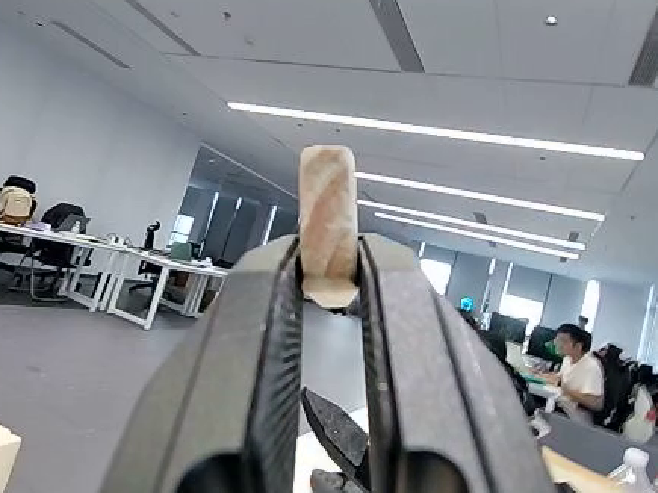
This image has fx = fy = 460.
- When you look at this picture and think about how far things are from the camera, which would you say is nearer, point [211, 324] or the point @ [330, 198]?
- Point [211, 324]
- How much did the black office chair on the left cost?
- I can't tell from the photo what the chair cost.
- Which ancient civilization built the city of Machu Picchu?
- Machu Picchu was built by the Inca.
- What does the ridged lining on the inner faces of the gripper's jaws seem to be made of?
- Dark rubber or plastic
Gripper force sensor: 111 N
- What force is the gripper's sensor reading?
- 111 N
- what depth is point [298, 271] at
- ~0.094 meters
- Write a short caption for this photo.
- A gripper holds up a small pale block in an open office with desks and long ceiling lights.
